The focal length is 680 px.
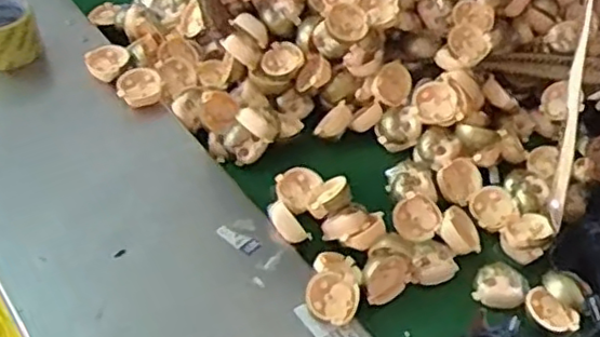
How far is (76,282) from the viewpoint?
62.0 cm

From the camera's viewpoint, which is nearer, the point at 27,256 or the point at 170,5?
the point at 27,256

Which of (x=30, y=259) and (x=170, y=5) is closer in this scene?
(x=30, y=259)

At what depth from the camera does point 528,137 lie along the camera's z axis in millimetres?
795

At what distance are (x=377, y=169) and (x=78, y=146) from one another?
1.075 feet

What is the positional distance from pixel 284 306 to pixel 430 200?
0.195 meters

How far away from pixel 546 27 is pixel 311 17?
280mm

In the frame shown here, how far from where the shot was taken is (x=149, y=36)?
87.2 cm

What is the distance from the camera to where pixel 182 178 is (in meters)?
0.700

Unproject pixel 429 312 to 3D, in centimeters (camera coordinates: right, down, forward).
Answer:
(12.3, 13.7, 64.4)

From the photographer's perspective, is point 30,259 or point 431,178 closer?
point 30,259

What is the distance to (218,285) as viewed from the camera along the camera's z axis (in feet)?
2.048

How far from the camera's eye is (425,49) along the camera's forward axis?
31.19 inches

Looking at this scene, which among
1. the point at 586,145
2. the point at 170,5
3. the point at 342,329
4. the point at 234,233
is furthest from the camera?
the point at 170,5

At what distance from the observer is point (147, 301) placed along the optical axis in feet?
1.998

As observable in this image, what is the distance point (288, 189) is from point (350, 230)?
90mm

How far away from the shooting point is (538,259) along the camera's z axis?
0.668 metres

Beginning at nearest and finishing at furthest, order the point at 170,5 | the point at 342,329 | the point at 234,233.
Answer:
the point at 342,329 → the point at 234,233 → the point at 170,5

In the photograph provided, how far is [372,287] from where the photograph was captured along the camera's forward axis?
0.628 m

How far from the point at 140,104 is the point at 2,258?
0.735 ft

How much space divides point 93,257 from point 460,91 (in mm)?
418

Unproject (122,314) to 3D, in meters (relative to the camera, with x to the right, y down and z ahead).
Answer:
(-0.153, 0.127, 0.600)

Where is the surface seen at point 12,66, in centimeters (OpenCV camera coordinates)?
(-33.4, -11.9, 80.6)
